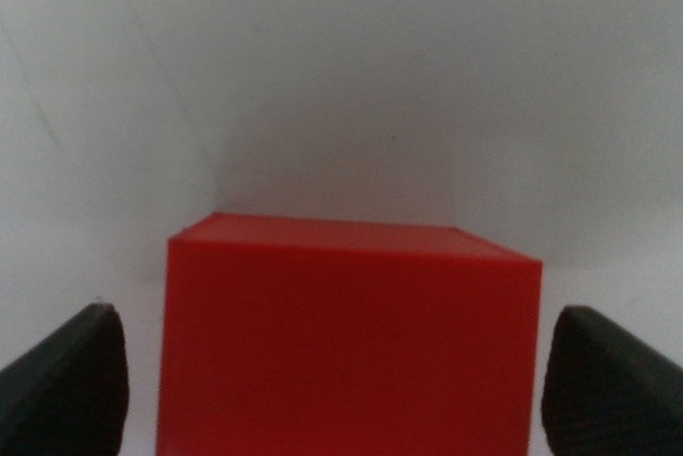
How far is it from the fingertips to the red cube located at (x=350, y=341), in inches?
~0.9 inches
